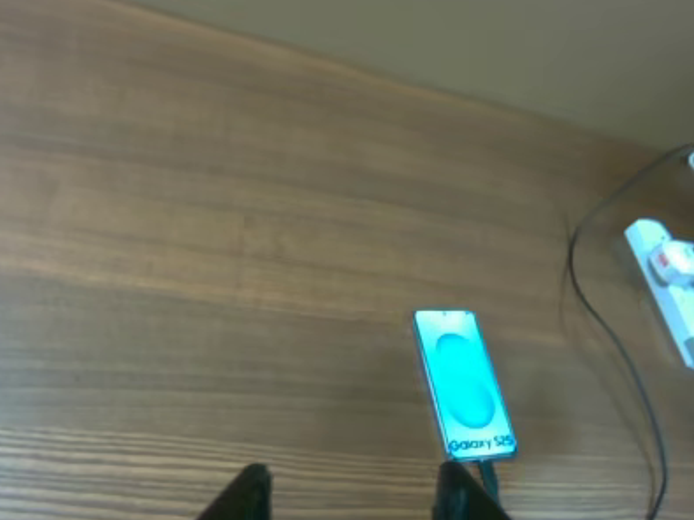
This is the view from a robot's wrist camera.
Input: Measure longest side of the cyan-screened smartphone. Tell me briefly.
Output: 5.6 in end to end.
Input: What distance separates the cyan-screened smartphone from the camera? Answer in a sentence.
Output: Its depth is about 19.8 in.
